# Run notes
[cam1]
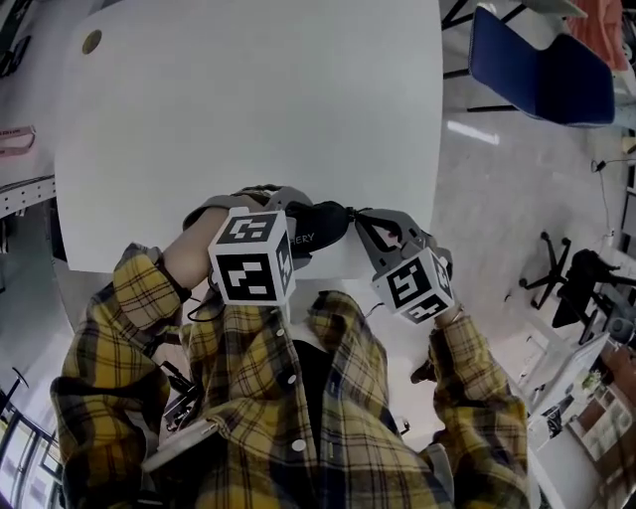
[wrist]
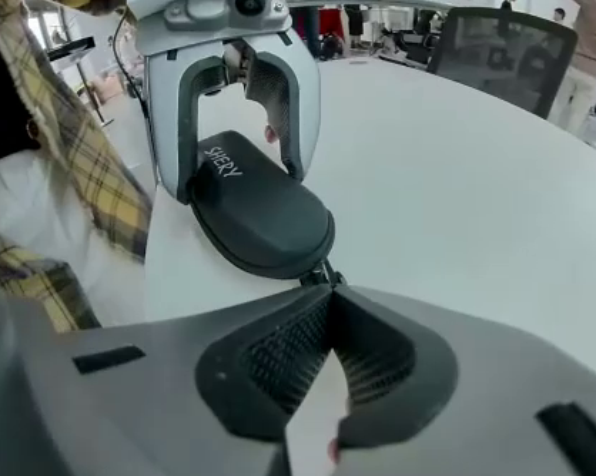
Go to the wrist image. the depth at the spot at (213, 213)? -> 12.5 cm
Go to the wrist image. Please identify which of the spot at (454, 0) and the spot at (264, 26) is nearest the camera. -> The spot at (264, 26)
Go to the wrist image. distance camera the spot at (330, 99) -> 33.8 cm
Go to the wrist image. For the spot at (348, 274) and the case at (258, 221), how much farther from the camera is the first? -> 3.8 cm
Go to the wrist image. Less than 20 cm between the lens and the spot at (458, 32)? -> Nope
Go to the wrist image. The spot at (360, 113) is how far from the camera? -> 28.9 cm
